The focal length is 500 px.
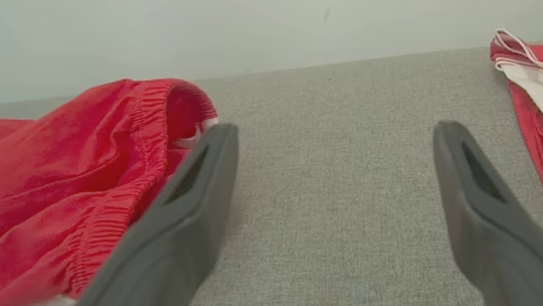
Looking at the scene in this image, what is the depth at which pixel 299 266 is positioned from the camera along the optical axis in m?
0.25

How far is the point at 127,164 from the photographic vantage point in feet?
0.89

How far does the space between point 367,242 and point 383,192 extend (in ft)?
0.12

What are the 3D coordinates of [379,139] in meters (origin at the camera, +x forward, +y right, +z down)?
(0.313, 0.069, -0.008)

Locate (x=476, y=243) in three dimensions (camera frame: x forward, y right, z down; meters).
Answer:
(0.079, 0.033, 0.015)

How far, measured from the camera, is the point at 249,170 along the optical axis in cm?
31.7

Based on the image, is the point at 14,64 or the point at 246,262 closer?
the point at 246,262

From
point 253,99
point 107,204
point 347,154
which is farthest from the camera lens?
point 253,99

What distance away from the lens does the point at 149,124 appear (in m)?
0.27

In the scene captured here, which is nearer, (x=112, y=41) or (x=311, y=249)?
(x=311, y=249)

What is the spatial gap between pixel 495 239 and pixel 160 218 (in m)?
0.05

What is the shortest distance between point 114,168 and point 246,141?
0.331 ft

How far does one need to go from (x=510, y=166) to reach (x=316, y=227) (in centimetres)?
11.3

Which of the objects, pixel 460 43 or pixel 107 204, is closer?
pixel 107 204

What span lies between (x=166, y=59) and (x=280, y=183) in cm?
40.7

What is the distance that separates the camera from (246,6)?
0.59 metres

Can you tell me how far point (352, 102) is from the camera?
1.199ft

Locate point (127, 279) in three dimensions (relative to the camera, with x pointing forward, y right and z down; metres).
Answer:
(0.075, -0.019, 0.017)

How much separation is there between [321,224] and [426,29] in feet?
1.26

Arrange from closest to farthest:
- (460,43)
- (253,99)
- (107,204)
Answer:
1. (107,204)
2. (253,99)
3. (460,43)

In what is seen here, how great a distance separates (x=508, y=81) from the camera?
1.070ft

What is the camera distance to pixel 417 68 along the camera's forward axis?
39.9 centimetres

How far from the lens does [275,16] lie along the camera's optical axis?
592 millimetres
